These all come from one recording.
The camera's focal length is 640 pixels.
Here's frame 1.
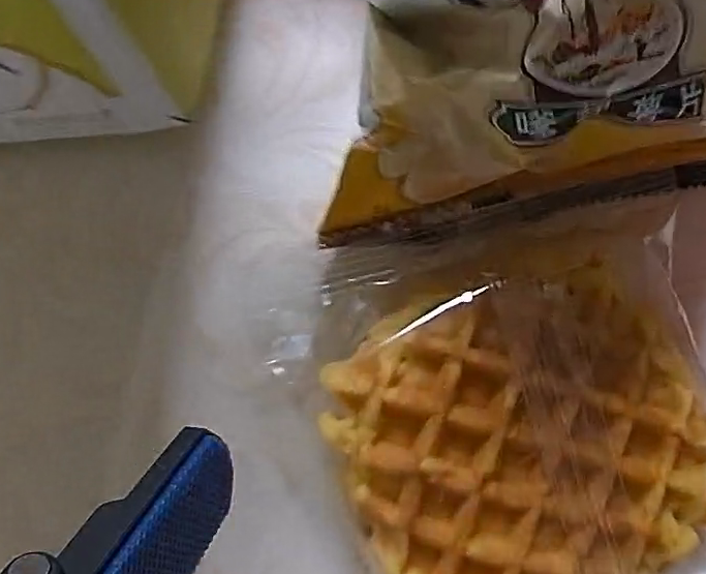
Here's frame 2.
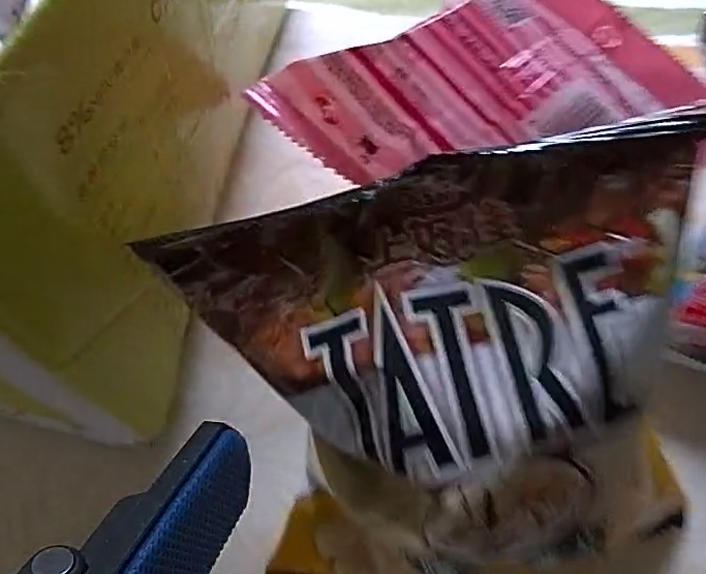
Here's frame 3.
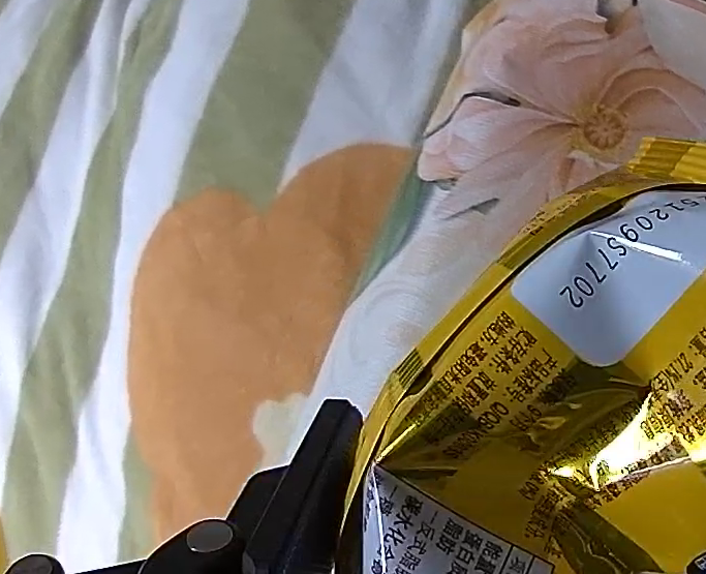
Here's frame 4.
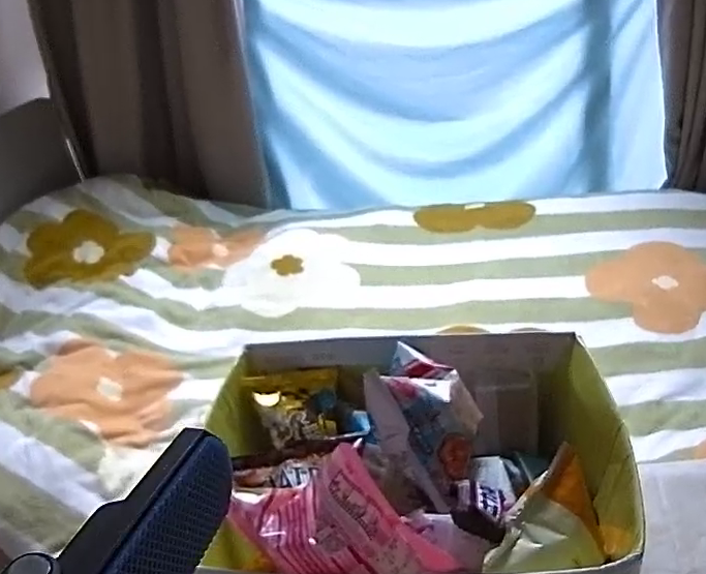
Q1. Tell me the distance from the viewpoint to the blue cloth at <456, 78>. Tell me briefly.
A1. About 1.578 m from the camera.

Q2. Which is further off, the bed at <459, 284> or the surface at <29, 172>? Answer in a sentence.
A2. That's the surface at <29, 172>.

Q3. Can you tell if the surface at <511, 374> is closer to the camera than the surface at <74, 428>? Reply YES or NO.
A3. YES

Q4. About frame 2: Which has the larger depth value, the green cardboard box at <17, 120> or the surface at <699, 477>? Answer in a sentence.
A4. The surface at <699, 477> is the farther one.

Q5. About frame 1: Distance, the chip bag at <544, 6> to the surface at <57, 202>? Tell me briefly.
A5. Close to 0.147 m.

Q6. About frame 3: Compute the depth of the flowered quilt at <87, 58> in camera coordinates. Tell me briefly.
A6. 0.464 m.

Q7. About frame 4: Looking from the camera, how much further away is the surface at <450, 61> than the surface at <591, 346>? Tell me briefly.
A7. 0.584 m more distance.

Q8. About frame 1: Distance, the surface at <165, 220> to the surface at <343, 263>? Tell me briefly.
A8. Somewhere around 0.051 m.

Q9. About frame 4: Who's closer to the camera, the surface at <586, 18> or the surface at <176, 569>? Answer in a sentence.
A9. The surface at <176, 569> is in front.

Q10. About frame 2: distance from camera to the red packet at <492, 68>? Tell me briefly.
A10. Roughly 0.163 m.

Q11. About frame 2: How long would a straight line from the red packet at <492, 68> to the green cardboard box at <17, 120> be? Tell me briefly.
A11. Somewhere around 0.121 m.

